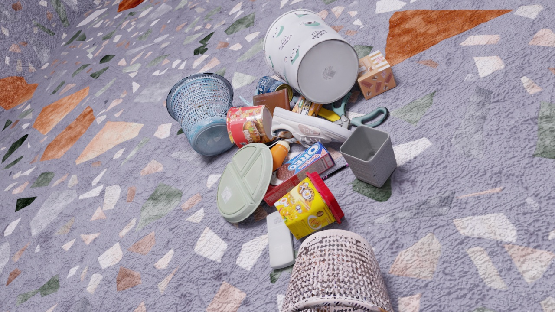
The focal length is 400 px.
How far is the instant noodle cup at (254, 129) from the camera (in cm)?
118.6
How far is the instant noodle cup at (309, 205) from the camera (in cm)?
91.5
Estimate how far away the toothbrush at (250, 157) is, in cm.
117.7
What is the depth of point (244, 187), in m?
1.056
